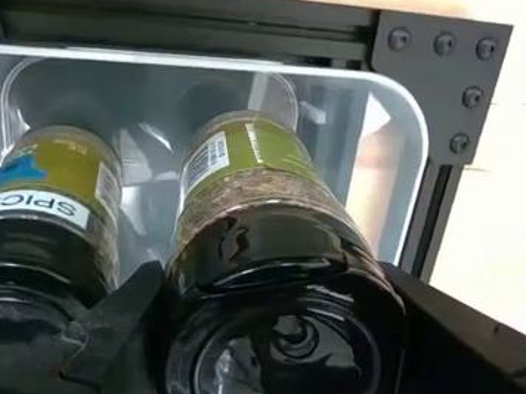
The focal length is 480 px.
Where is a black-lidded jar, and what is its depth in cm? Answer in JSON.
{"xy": [281, 334], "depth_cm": 7.8}
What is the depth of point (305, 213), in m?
0.09
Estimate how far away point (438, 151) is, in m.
0.21
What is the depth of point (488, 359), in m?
0.06
